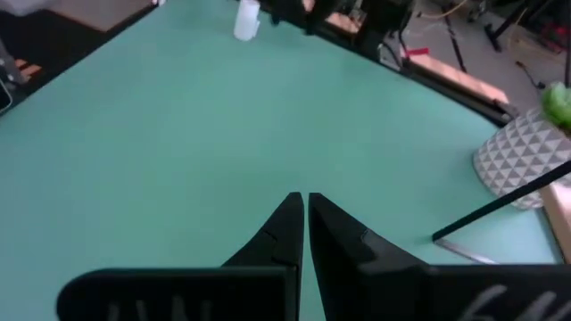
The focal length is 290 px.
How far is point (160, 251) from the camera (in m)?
0.257
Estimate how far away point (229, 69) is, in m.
0.436
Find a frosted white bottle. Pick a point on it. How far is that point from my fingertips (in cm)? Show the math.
Where the fingertips would meet: pixel (312, 208), depth ~ 10.9 cm
Frosted white bottle: pixel (246, 25), depth ~ 47.6 cm
Ahead = object depth - fingertip depth = 47.6 - 10.9 = 36.7 cm
Right of the fingertips ~ -7.3 cm
Down from the fingertips ~ -23.9 cm
Total distance = sqrt(ahead**2 + right**2 + down**2) = sqrt(36.7**2 + (-7.3)**2 + (-23.9)**2) = 44.4 cm
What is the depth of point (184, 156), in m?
0.323
